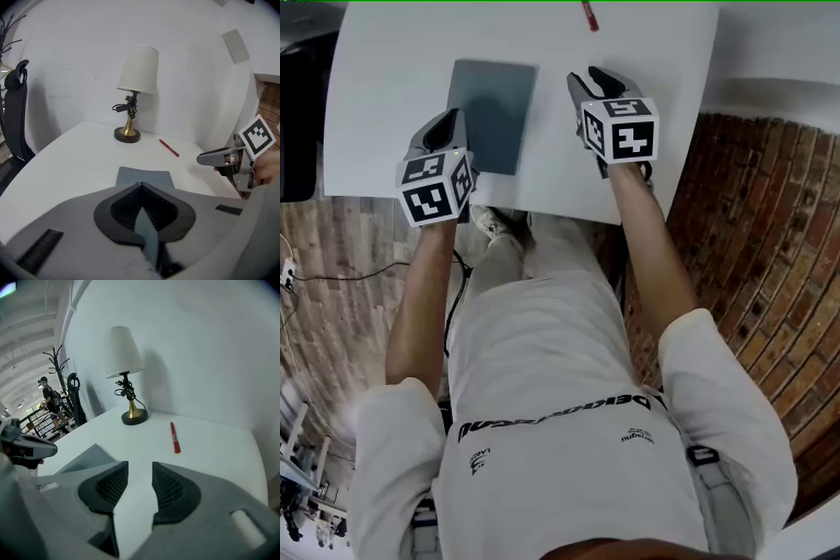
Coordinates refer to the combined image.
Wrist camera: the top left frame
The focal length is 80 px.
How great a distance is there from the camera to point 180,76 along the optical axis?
363mm

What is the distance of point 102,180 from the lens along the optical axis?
0.187 meters

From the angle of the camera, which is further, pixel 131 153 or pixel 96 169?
pixel 131 153

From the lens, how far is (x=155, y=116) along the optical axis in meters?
0.474

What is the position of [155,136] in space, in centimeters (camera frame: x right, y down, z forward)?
(9.1, -2.2, 49.4)

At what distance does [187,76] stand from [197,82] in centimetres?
7.6

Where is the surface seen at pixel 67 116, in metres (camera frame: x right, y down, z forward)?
(-0.505, -0.161, 0.456)

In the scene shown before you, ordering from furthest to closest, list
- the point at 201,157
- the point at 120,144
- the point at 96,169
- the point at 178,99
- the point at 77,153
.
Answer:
the point at 178,99
the point at 120,144
the point at 77,153
the point at 96,169
the point at 201,157

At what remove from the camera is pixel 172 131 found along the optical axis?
519 mm

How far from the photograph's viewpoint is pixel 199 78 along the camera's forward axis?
1.180 ft

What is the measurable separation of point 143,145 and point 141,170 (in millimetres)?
164

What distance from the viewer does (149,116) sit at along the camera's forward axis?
1.554 feet

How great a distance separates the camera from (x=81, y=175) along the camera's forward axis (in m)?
0.179

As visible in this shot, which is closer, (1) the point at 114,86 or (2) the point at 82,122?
(1) the point at 114,86

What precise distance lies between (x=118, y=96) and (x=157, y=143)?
1.094 ft

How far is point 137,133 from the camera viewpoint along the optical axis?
423 mm

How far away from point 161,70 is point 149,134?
1.222 ft
